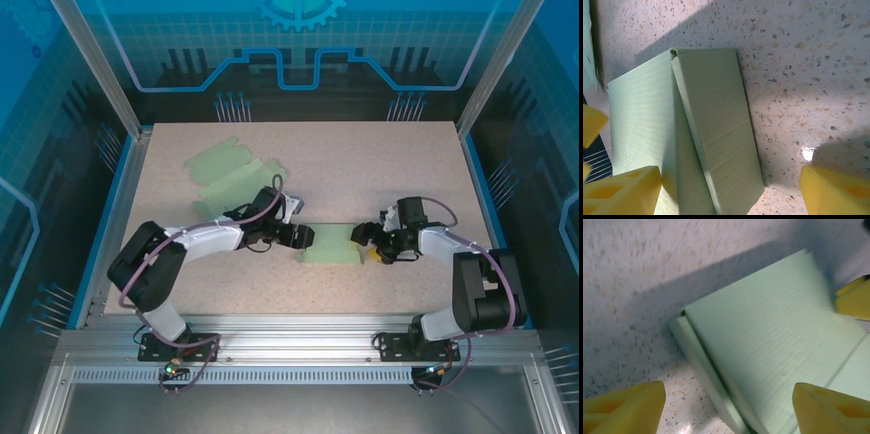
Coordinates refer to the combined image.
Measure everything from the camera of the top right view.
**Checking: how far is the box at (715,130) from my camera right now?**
9.2 centimetres.

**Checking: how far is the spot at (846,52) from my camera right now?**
7.0 centimetres.

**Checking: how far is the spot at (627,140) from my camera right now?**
14.2 centimetres.

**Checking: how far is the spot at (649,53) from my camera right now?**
18.6 centimetres.

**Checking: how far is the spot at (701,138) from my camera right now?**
8.6 centimetres.

